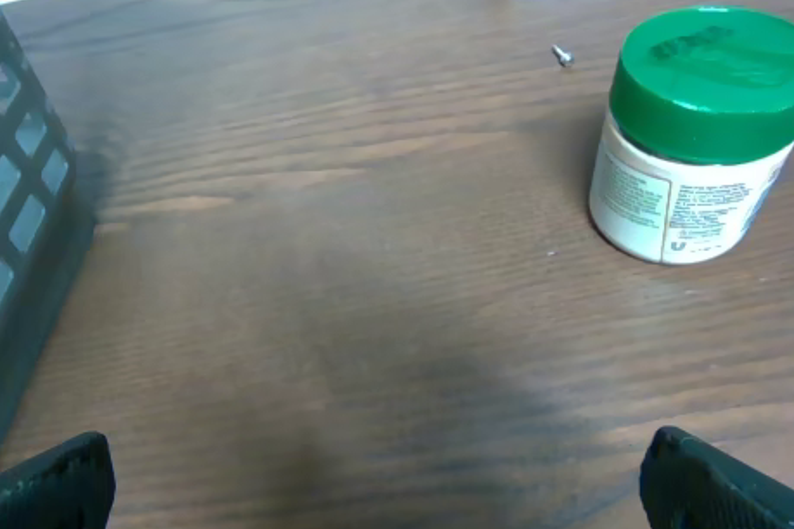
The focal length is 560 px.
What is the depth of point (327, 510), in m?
0.200
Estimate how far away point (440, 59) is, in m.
0.361
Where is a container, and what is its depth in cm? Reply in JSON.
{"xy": [722, 68], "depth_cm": 19.2}
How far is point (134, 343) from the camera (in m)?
0.257
